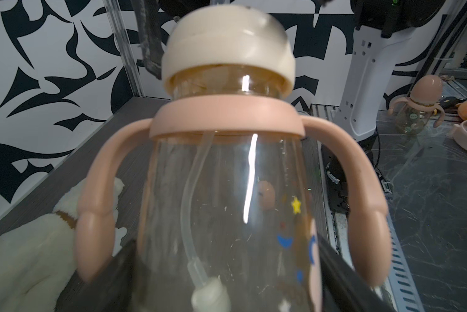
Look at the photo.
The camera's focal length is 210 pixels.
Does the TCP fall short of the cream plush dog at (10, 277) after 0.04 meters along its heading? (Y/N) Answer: Y
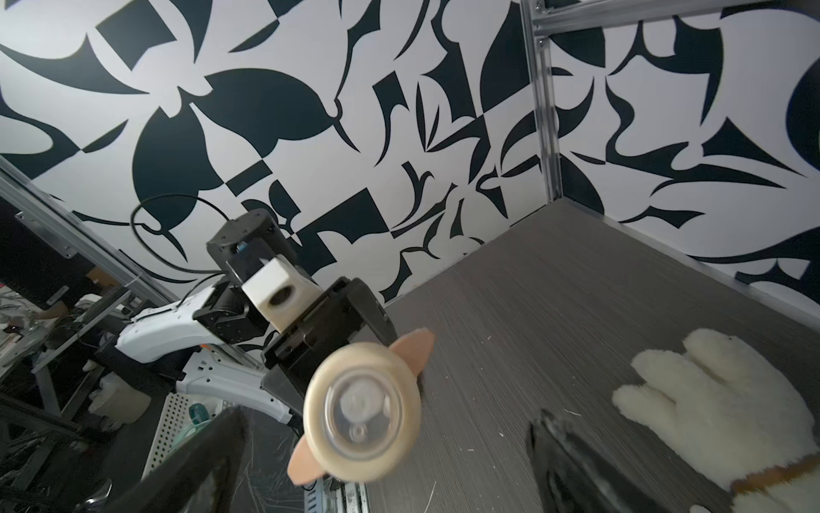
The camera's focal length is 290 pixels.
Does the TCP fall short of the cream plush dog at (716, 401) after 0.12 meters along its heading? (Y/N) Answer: Y
